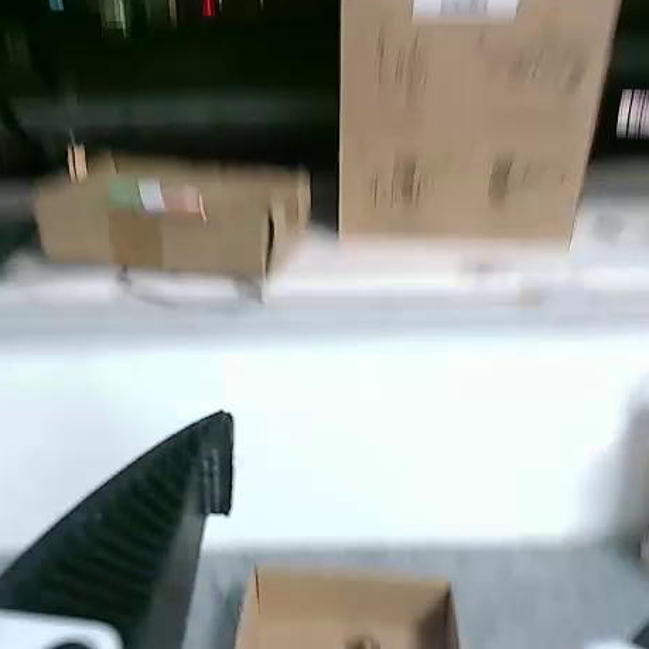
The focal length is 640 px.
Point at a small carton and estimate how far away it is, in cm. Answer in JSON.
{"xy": [168, 218], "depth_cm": 43.1}
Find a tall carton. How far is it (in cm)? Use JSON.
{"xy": [472, 105], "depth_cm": 45.1}
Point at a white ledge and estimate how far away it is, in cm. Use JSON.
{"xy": [267, 437], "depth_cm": 55.5}
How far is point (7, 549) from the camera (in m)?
0.591
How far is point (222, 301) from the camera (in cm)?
46.0
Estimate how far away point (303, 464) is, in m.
0.566
